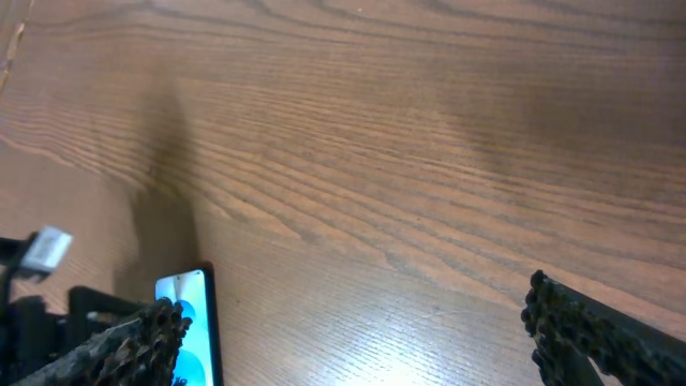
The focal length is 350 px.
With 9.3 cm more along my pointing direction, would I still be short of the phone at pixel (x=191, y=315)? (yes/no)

Yes.

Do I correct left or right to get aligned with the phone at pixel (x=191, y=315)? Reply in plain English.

Left, I think.

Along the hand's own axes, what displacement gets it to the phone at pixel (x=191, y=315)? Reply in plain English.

You'd move 14.7 cm left, 18.1 cm down and 18.6 cm forward.

